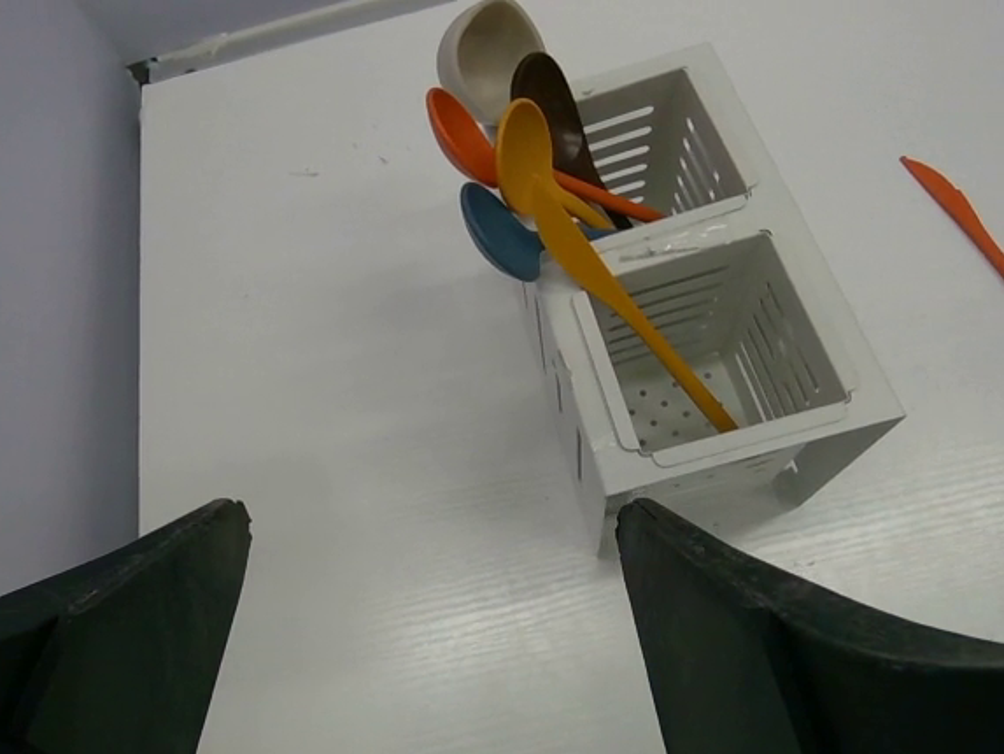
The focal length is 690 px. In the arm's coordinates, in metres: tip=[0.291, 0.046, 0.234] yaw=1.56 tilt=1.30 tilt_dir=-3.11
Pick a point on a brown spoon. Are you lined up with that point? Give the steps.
Brown spoon: at (538, 78)
Where the gripper would land if it went straight down: (520, 632)
Gap right in the picture: about 0.031 m
Gap up in the picture: about 0.196 m
Picture right, in the arm's axes = (cos(yaw), sin(yaw)) = (cos(1.56), sin(1.56)) = (0.011, 1.000)
Picture up, in the arm's axes = (-sin(yaw), cos(yaw)) = (-1.000, 0.011)
Move = gap right * picture right + gap up * picture up = 0.031 * (0.011, 1.000) + 0.196 * (-1.000, 0.011) = (-0.196, 0.033) m
Goal = tip + move = (0.291, 0.046) + (-0.196, 0.033) = (0.095, 0.079) m
Distance to move = sqrt((-0.196)^2 + 0.033^2) = 0.199 m
Lined up (within 0.02 m)? 0.199 >= 0.02, so no
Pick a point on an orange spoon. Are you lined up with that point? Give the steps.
Orange spoon: at (459, 135)
Where the gripper would land if it went straight down: (520, 632)
Gap right in the picture: about 0.001 m
Gap up in the picture: about 0.152 m
Picture right, in the arm's axes = (cos(yaw), sin(yaw)) = (cos(1.56), sin(1.56)) = (0.011, 1.000)
Picture up, in the arm's axes = (-sin(yaw), cos(yaw)) = (-1.000, 0.011)
Move = gap right * picture right + gap up * picture up = 0.001 * (0.011, 1.000) + 0.152 * (-1.000, 0.011) = (-0.152, 0.003) m
Goal = tip + move = (0.291, 0.046) + (-0.152, 0.003) = (0.139, 0.049) m
Distance to move = sqrt((-0.152)^2 + 0.003^2) = 0.152 m
Lined up (within 0.02 m)? 0.152 >= 0.02, so no
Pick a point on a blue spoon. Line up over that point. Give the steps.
Blue spoon: at (507, 244)
Where the gripper would land if it went straight down: (520, 632)
Gap right in the picture: about 0.015 m
Gap up in the picture: about 0.111 m
Picture right, in the arm's axes = (cos(yaw), sin(yaw)) = (cos(1.56), sin(1.56)) = (0.011, 1.000)
Picture up, in the arm's axes = (-sin(yaw), cos(yaw)) = (-1.000, 0.011)
Move = gap right * picture right + gap up * picture up = 0.015 * (0.011, 1.000) + 0.111 * (-1.000, 0.011) = (-0.111, 0.016) m
Goal = tip + move = (0.291, 0.046) + (-0.111, 0.016) = (0.180, 0.062) m
Distance to move = sqrt((-0.111)^2 + 0.016^2) = 0.112 m
Already lined up (within 0.02 m)? 0.112 >= 0.02, so no
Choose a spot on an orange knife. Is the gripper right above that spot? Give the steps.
Orange knife: at (954, 202)
Where the gripper would land if it went straight down: (520, 632)
Gap right in the picture: about 0.266 m
Gap up in the picture: about 0.233 m
Picture right, in the arm's axes = (cos(yaw), sin(yaw)) = (cos(1.56), sin(1.56)) = (0.011, 1.000)
Picture up, in the arm's axes = (-sin(yaw), cos(yaw)) = (-1.000, 0.011)
Move = gap right * picture right + gap up * picture up = 0.266 * (0.011, 1.000) + 0.233 * (-1.000, 0.011) = (-0.230, 0.269) m
Goal = tip + move = (0.291, 0.046) + (-0.230, 0.269) = (0.061, 0.315) m
Distance to move = sqrt((-0.230)^2 + 0.269^2) = 0.354 m
Lined up (within 0.02 m)? 0.354 >= 0.02, so no
